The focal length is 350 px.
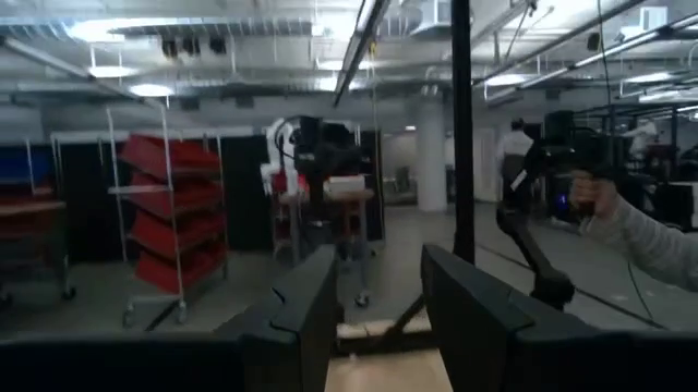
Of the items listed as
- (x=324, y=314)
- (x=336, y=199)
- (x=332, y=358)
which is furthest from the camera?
(x=336, y=199)

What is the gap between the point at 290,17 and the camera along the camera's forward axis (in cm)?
367.5

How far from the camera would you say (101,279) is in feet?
12.67

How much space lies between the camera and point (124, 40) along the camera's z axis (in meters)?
3.86

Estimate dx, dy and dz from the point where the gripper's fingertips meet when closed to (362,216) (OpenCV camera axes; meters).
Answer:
(0.092, 0.135, 3.129)

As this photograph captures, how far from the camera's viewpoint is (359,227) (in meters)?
3.43

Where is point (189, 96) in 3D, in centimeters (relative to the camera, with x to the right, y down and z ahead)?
(-235.9, -149.9, 510.0)

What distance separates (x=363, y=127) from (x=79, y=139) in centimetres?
348.2

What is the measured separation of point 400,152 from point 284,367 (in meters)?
5.96

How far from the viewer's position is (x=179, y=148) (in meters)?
2.94

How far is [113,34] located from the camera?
372.2 cm

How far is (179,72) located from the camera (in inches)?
173.92

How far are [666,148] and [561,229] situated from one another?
1.64m

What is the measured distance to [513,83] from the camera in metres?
5.32

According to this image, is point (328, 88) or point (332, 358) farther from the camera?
point (328, 88)

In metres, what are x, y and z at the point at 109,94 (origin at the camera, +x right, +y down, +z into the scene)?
(-3.270, -1.423, 4.719)

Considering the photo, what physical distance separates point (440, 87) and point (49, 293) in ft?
18.79

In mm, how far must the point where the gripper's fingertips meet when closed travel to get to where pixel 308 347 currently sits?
50

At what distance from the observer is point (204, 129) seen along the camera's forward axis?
14.589 feet

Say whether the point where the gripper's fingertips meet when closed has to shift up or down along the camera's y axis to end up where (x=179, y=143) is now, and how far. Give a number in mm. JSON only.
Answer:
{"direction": "up", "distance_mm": 500}

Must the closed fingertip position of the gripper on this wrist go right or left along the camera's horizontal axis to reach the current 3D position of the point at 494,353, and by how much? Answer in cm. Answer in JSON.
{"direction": "right", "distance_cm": 1.7}

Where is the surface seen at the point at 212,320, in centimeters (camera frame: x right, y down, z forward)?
(-109.3, 95.4, 275.2)

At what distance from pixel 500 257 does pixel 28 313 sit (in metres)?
4.66

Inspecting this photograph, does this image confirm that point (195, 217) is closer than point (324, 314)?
No

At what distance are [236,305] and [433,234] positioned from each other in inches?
122.06

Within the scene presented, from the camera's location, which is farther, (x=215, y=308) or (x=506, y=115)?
(x=506, y=115)

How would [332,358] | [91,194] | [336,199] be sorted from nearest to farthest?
[332,358]
[336,199]
[91,194]
